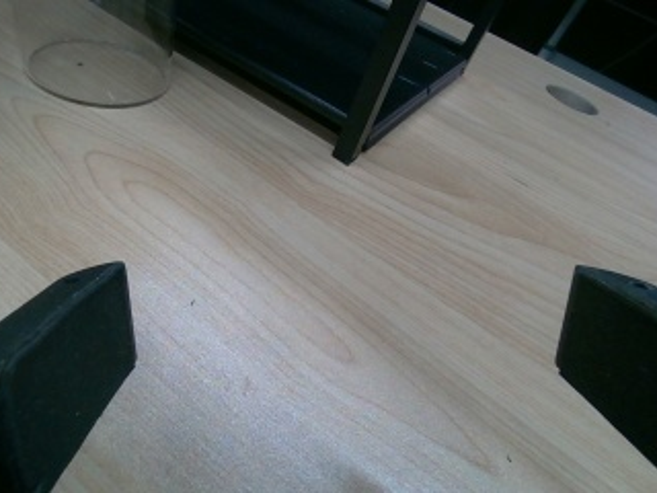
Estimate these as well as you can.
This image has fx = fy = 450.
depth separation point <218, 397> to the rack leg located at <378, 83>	0.079 metres
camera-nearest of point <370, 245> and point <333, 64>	Point <370, 245>
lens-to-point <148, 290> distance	0.133 metres
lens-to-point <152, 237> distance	0.148 metres
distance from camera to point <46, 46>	0.175 metres
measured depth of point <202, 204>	0.167 metres
